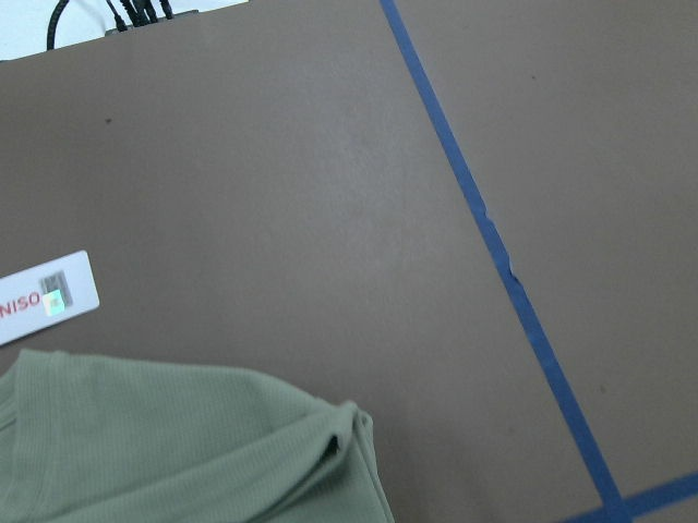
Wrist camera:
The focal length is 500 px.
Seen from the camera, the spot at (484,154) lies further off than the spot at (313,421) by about 0.062 meters.
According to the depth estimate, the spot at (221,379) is 0.274 meters from the camera.
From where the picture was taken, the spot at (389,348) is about 0.280 meters away.
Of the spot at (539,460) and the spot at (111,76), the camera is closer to the spot at (539,460).
